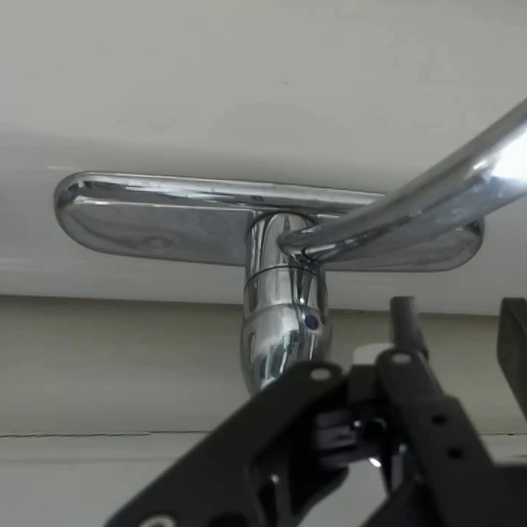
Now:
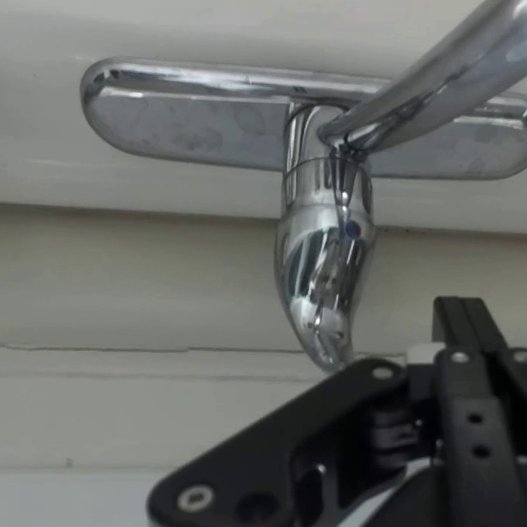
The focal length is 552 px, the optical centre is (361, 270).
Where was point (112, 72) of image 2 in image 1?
[86, 183]
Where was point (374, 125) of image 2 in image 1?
[331, 245]
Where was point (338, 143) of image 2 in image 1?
[295, 253]
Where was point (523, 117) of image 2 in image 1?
[462, 221]
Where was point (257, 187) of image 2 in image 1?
[221, 280]
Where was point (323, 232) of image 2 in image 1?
[285, 337]
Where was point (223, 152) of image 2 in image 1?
[189, 251]
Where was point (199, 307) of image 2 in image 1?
[162, 393]
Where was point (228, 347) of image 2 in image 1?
[190, 432]
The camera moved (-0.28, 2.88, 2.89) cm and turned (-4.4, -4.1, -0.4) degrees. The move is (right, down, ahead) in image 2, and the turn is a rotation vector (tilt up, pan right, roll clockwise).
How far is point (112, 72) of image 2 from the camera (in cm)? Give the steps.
Match in image 1: (86, 183)
Lens distortion: small
Corrected for the turn = (86, 183) rotated by (4.4, 4.1, 0.4) degrees = (131, 141)
Parallax in y = 141 - 72 = 69 px
Pixels from centre = 141 - 270 = -129 px
Depth = (focal length * move down - pixels from centre * move ahead) / parallax = (552 * 2.88 - (-129) * 2.89) / 69 = (1589.76 - (-372.81)) / 69 = 1962.57 / 69 = 28.4 cm
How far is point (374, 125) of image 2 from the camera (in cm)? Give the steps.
Match in image 1: (331, 245)
Lens distortion: small
Corrected for the turn = (331, 245) rotated by (4.4, 4.1, 0.4) degrees = (371, 202)
Parallax in y = 202 - 125 = 77 px
Pixels from centre = 202 - 270 = -68 px
Depth = (focal length * move down - pixels from centre * move ahead) / parallax = (552 * 2.88 - (-68) * 2.89) / 77 = (1589.76 - (-196.52)) / 77 = 1786.28 / 77 = 23.2 cm
